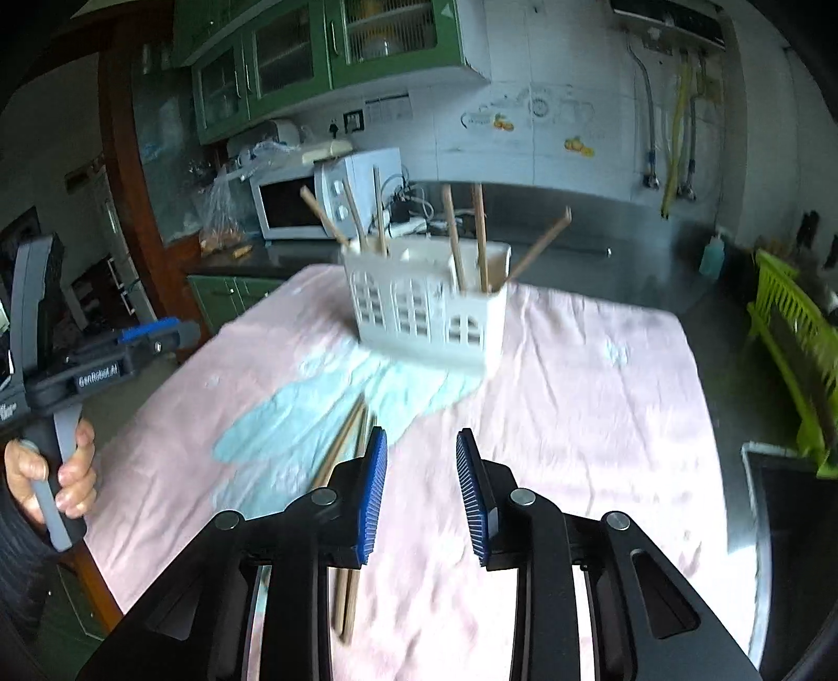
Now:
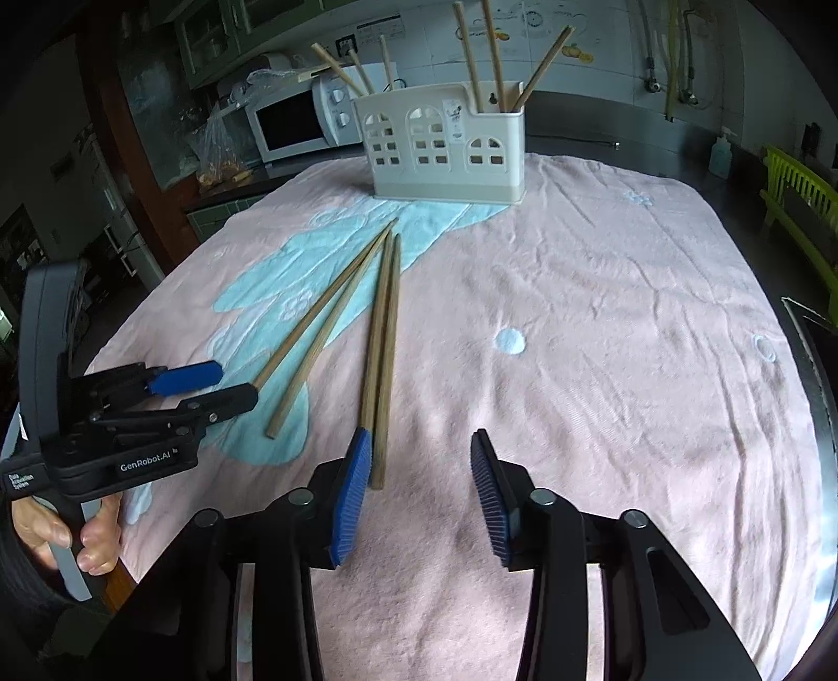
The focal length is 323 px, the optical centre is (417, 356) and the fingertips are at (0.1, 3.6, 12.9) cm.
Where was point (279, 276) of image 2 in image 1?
[270, 437]
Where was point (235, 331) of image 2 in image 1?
[235, 489]
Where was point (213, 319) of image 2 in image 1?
[213, 466]
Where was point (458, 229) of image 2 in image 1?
[429, 414]
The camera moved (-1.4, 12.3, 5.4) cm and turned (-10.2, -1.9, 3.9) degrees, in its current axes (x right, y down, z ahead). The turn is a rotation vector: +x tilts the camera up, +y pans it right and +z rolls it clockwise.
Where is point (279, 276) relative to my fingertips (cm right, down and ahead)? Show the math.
Match in image 1: (270, 437)
Lens distortion: too large to triangulate
Depth ≈ 29.8 cm
Right of the camera ≈ -14.0 cm
Down from the camera ≈ -8.0 cm
From the fingertips = (right, down, depth) - fingertips = (-14.0, -8.0, 29.8) - (0.1, 3.6, 12.9) = (-14.1, -11.6, 16.9) cm
If I closed now, would that point be between the fingertips? no
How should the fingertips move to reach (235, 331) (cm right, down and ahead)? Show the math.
Match in image 1: (235, 489)
Lens distortion: too large to triangulate
Depth ≈ 25.4 cm
Right of the camera ≈ -16.2 cm
Down from the camera ≈ -2.2 cm
From the fingertips = (right, down, depth) - fingertips = (-16.2, -2.2, 25.4) - (0.1, 3.6, 12.9) = (-16.3, -5.8, 12.5) cm
If I closed now, would that point be between the fingertips? no
